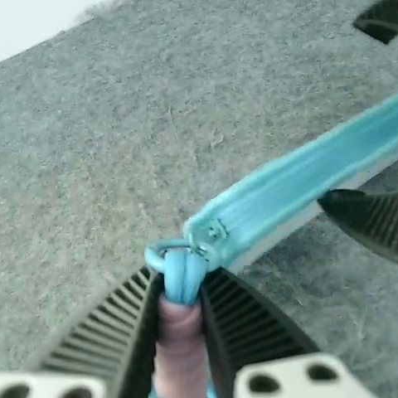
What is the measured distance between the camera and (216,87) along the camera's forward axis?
34.1cm

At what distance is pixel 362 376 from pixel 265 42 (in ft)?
0.954

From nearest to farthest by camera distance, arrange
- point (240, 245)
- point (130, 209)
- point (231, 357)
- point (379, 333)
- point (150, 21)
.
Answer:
point (231, 357) < point (240, 245) < point (379, 333) < point (130, 209) < point (150, 21)

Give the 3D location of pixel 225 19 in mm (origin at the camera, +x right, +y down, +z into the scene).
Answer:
(27, -184, 384)

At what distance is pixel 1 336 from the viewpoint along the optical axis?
270mm

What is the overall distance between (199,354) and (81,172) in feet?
0.809

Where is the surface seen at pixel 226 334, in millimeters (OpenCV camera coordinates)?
(7, 32, 87)

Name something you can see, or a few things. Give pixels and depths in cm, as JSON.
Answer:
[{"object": "blue pouch", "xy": [318, 166], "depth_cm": 15.2}]

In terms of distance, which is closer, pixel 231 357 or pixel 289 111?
pixel 231 357

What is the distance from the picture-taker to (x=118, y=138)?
337 millimetres

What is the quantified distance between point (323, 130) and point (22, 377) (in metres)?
0.274

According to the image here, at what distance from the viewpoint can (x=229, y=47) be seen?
0.364 metres

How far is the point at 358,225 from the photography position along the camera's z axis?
122 millimetres

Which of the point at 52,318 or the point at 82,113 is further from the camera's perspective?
the point at 82,113

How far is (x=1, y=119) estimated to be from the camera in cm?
38.3

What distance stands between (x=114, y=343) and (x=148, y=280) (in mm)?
25

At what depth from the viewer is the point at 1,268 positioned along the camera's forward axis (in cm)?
29.8

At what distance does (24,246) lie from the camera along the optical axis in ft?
0.995
